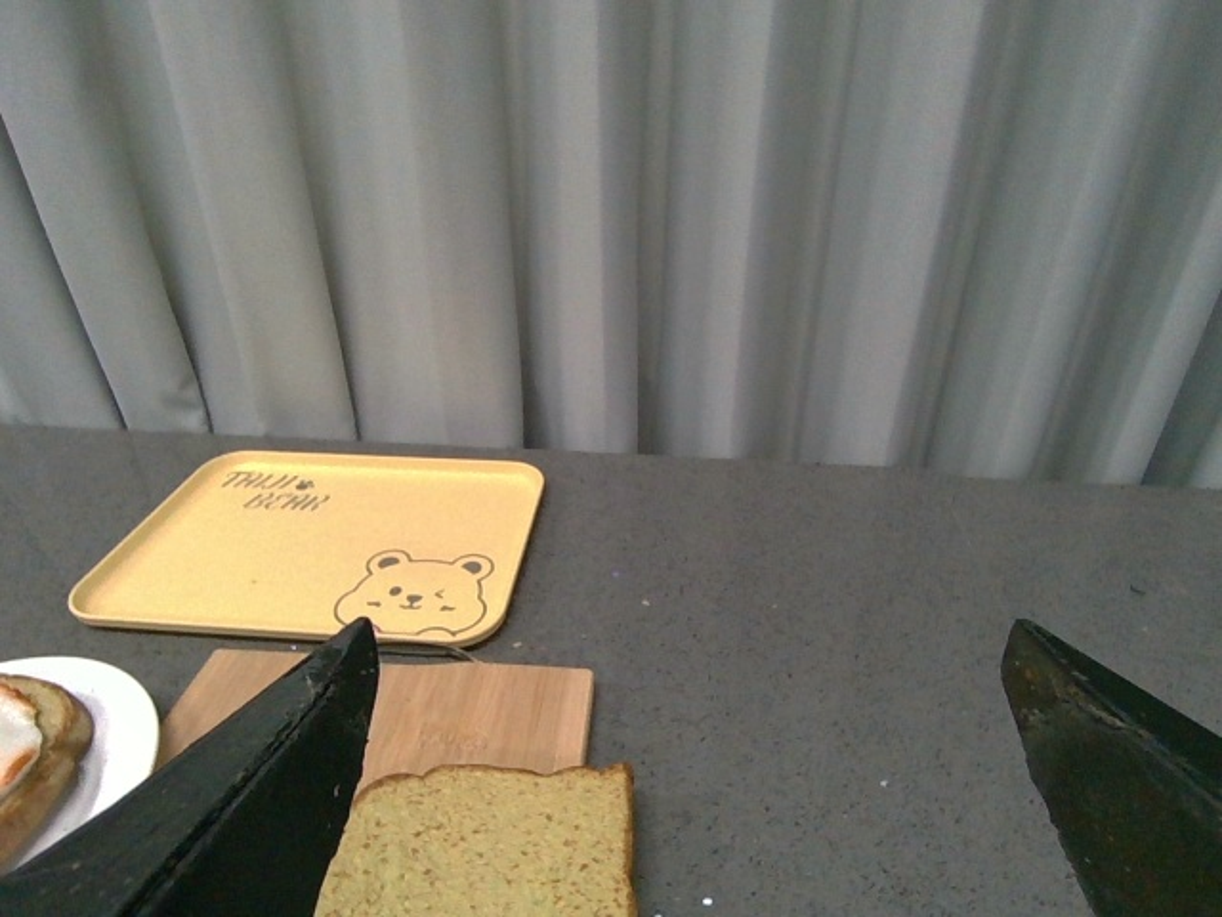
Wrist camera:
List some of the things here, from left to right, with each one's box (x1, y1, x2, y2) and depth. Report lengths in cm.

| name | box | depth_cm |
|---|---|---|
| white plate | [0, 657, 160, 867] | 39.7 |
| gray curtain | [0, 0, 1222, 487] | 64.3 |
| toasted bread | [0, 674, 94, 869] | 38.0 |
| yellow bear tray | [69, 451, 544, 646] | 59.3 |
| brown wooden cutting board | [158, 650, 594, 785] | 43.0 |
| toasted bread | [315, 764, 636, 917] | 34.8 |

